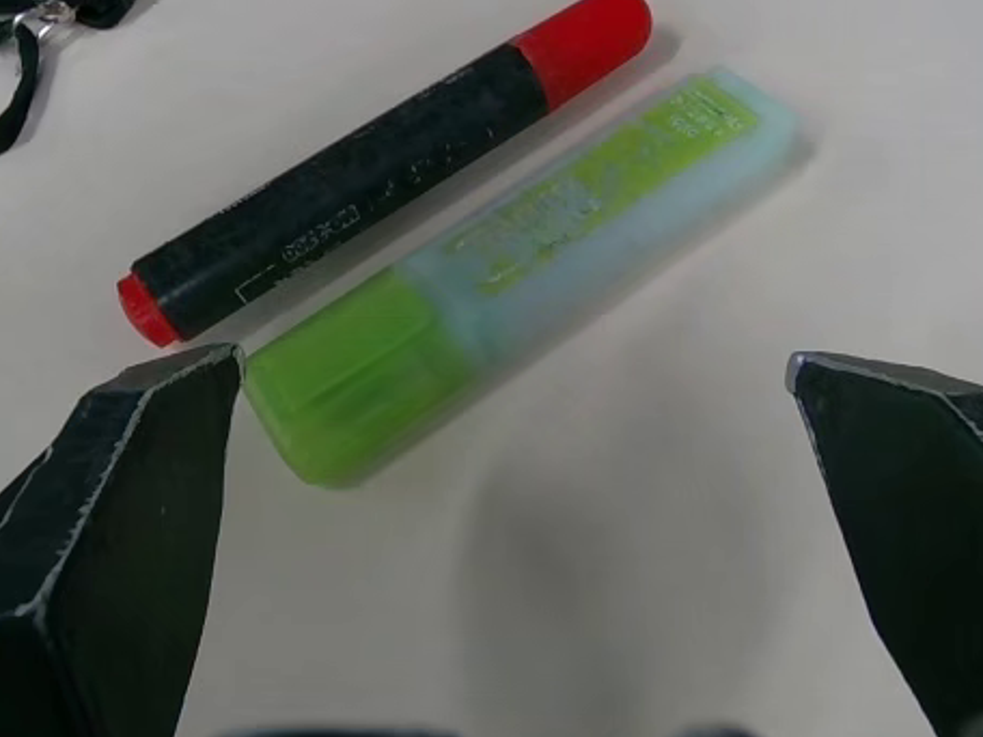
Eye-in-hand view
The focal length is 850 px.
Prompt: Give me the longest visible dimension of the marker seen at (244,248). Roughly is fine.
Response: That's around 0.13 metres.

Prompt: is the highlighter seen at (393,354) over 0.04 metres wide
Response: no

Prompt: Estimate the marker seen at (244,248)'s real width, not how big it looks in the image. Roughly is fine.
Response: I'd put it at 0.02 metres.

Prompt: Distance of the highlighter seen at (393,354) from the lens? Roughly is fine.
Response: 0.15 metres or so.

